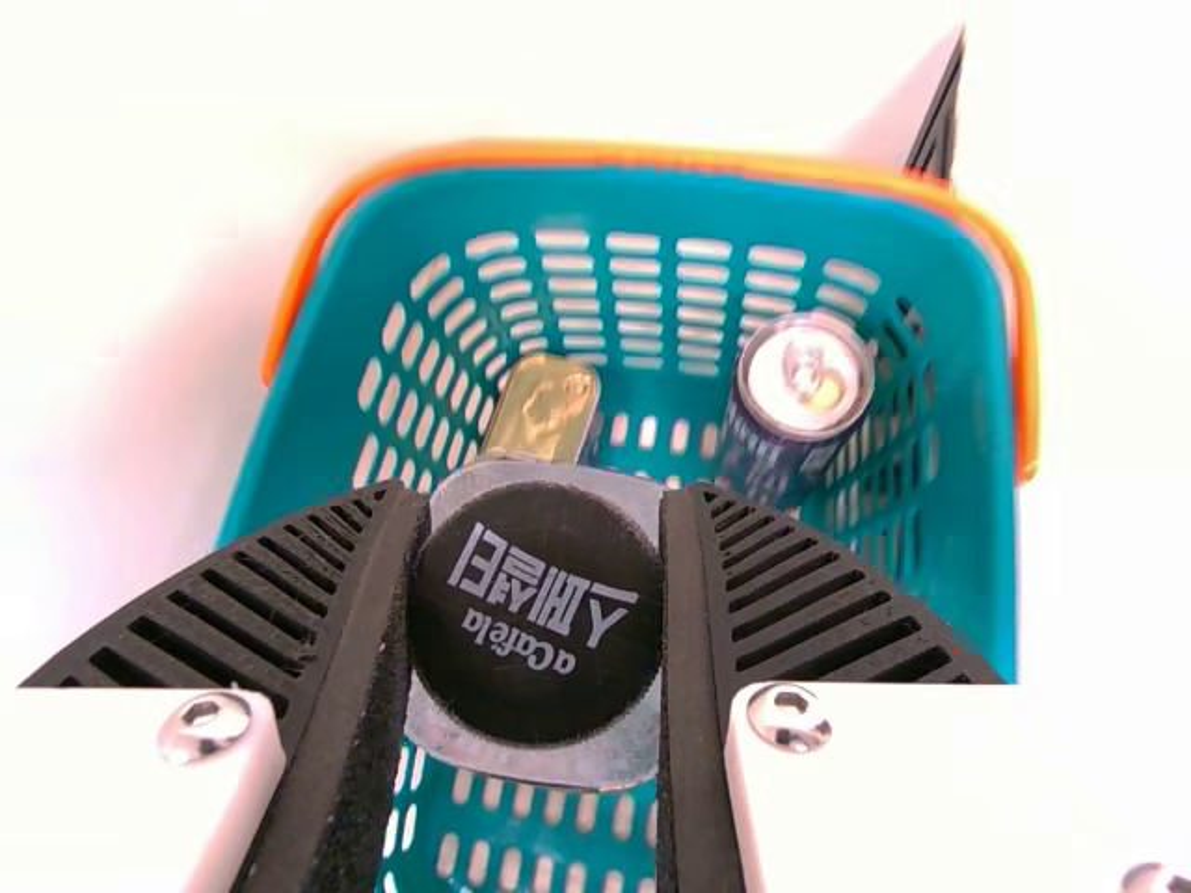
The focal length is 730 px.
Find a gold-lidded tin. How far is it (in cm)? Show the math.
Position in the image: (548, 410)
Edges: (500, 403), (595, 418)
Size in the image = sqrt((595 - 500)^2 + (418 - 403)^2) = 96 px
Actual size ≈ 5.7 cm
Depth = focal length * actual size / size in the image = 730 * 5.7 / 96 = 43.3 cm
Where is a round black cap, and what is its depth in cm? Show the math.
Position in the image: (535, 599)
Edges: (535, 482), (535, 743)
Size in the image = 743 - 482 = 261 px
Actual size ≈ 3.8 cm
Depth = focal length * actual size / size in the image = 730 * 3.8 / 261 = 10.6 cm
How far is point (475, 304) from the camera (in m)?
0.381
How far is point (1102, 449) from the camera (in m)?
0.287
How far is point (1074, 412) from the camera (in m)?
0.293
